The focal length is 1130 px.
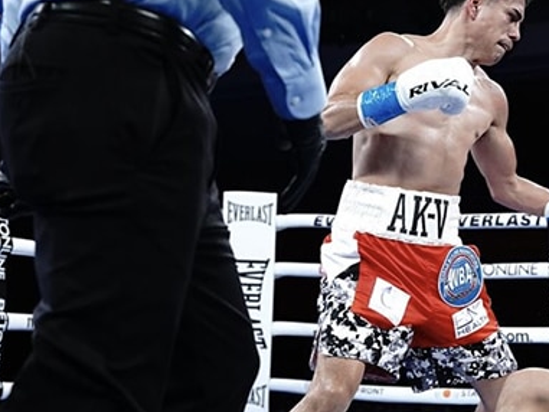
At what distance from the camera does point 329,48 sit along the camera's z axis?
9.19 meters

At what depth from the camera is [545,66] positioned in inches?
326

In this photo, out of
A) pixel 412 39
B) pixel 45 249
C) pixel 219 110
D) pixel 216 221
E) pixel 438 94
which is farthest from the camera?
pixel 219 110

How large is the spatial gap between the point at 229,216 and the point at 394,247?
68.9 inches

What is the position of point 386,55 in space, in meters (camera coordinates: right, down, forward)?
(0.27, -0.36, 2.71)

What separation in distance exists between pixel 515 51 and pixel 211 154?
25.1ft

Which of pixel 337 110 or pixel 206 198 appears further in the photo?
pixel 337 110

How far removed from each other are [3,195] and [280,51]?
43 centimetres

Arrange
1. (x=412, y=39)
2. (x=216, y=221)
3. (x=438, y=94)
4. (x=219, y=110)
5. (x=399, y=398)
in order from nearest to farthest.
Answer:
(x=216, y=221)
(x=438, y=94)
(x=412, y=39)
(x=399, y=398)
(x=219, y=110)

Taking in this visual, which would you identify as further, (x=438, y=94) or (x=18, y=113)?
(x=438, y=94)

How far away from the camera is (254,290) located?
167 inches

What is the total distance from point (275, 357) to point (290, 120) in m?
9.37

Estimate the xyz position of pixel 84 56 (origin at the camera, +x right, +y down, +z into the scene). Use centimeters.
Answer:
(-18, -14, 109)

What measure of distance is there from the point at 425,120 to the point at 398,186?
6.8 inches

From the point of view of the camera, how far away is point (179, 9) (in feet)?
3.78

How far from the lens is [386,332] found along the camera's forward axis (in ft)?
8.10

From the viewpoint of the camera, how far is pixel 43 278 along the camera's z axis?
1072 millimetres

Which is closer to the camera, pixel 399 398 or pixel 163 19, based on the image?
pixel 163 19

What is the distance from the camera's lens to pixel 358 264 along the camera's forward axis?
8.38ft

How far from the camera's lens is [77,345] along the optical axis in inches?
40.6

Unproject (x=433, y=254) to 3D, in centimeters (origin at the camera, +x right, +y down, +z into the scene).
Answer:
(36, 11, 258)

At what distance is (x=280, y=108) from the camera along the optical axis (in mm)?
1200

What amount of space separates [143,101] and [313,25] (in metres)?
0.21
